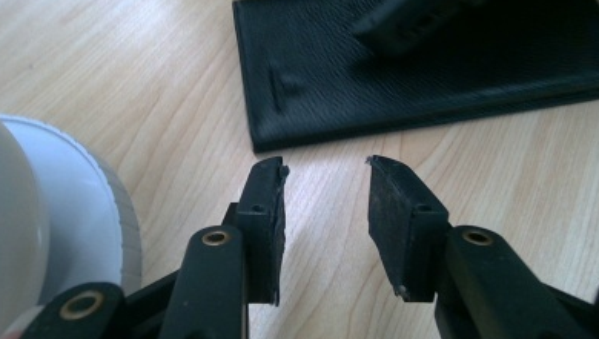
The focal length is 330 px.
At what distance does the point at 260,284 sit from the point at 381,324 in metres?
0.07

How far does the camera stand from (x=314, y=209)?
150 mm

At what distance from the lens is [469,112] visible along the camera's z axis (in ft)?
0.53

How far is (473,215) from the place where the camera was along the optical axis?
147mm

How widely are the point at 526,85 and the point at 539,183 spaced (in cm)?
4.8

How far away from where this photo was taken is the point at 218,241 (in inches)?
2.79

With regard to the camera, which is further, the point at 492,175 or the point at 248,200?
the point at 492,175

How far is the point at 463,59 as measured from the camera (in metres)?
0.17

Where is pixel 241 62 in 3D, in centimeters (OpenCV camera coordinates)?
(-2.9, -5.4, 16.6)

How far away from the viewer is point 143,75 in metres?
0.18

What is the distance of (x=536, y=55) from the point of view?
0.17 m

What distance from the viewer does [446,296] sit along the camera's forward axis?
0.237 feet

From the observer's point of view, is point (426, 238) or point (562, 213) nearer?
point (426, 238)

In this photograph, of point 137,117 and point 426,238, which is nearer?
point 426,238

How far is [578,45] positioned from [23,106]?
29.1 centimetres

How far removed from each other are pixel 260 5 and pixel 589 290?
198 mm

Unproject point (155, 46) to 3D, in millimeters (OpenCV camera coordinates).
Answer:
(-84, -72, 190)

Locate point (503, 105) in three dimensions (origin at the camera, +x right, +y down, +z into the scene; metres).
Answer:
(0.099, -0.032, 0.163)

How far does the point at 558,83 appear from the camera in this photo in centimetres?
16.0

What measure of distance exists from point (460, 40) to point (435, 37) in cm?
1.2

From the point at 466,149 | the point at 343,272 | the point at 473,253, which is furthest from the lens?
the point at 466,149

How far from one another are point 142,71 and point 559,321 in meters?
0.20

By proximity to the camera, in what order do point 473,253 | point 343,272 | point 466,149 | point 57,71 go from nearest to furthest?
point 473,253
point 343,272
point 466,149
point 57,71
